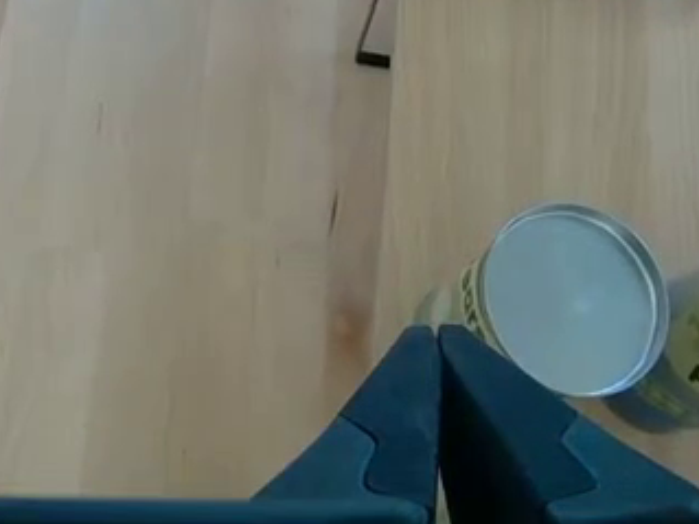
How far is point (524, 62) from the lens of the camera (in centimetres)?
38.7

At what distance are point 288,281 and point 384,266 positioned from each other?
15.3 cm

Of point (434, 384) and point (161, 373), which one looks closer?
point (434, 384)

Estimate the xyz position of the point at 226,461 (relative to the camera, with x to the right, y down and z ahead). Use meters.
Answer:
(-0.075, 0.121, 0.438)

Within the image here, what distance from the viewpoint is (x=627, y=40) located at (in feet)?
1.33

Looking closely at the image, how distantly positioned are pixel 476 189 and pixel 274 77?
22.4 cm

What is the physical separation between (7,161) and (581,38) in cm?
36.9

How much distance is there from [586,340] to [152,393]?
0.949 feet

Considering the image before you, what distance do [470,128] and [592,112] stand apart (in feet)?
0.24

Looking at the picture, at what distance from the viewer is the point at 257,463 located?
44.1 cm

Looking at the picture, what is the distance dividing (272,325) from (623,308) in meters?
0.27

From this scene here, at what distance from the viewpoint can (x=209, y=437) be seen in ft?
1.44

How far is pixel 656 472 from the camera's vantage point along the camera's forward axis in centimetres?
6.3

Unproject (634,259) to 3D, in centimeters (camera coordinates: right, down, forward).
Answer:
(10.2, -0.1, 25.3)

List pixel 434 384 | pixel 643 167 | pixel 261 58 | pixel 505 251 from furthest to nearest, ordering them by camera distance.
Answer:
pixel 261 58, pixel 643 167, pixel 505 251, pixel 434 384

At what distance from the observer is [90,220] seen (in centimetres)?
46.4

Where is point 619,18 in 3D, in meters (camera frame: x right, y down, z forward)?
(0.159, -0.143, 0.408)

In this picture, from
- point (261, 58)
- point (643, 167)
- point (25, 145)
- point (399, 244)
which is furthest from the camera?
point (261, 58)

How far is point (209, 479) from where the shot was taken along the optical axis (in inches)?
17.06

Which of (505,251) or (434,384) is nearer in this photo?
(434,384)

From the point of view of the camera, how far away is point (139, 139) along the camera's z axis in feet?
1.59

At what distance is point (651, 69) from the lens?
15.80 inches

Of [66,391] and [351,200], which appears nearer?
[66,391]
